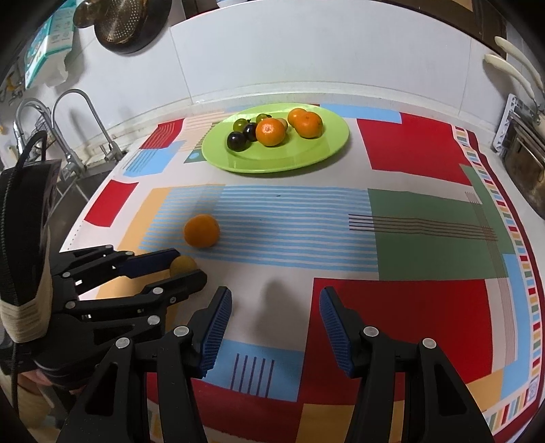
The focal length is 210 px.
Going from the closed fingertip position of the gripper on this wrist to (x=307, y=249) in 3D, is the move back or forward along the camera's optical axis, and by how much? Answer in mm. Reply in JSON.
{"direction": "forward", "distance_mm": 50}

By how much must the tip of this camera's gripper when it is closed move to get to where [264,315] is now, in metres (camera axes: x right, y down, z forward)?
(-0.010, 0.025, 0.022)

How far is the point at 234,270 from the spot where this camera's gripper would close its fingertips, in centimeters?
6.0

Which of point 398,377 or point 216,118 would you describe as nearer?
point 398,377

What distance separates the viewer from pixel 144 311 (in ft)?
0.326

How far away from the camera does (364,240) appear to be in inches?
6.98

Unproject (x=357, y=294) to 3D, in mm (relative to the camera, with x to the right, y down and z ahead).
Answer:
(64, 47, 150)

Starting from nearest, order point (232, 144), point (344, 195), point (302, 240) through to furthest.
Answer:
point (302, 240) < point (344, 195) < point (232, 144)

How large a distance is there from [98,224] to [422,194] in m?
0.456

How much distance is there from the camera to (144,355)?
2.40 inches

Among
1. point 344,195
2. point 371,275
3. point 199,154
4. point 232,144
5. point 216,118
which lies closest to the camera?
point 371,275

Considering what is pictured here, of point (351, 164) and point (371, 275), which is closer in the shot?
point (371, 275)

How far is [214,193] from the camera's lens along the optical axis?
23.8cm

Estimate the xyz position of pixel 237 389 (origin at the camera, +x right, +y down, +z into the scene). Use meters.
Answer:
(-0.027, 0.111, 0.119)

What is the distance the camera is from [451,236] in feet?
0.537

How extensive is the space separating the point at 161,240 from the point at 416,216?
0.908ft

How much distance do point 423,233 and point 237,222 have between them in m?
0.189

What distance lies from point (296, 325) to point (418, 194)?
0.199 meters

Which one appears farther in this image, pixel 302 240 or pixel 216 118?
pixel 216 118

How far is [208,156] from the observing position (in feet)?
0.842

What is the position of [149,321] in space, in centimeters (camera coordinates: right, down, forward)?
(-6.7, 4.6, 8.9)

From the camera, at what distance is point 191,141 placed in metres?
0.336

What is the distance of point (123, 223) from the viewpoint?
0.776 ft

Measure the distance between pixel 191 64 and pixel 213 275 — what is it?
16.19 inches

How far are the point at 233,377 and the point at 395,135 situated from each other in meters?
0.381

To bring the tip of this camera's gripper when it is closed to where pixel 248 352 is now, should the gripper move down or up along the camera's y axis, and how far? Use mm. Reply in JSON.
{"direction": "down", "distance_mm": 50}

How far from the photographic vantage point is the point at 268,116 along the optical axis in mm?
294
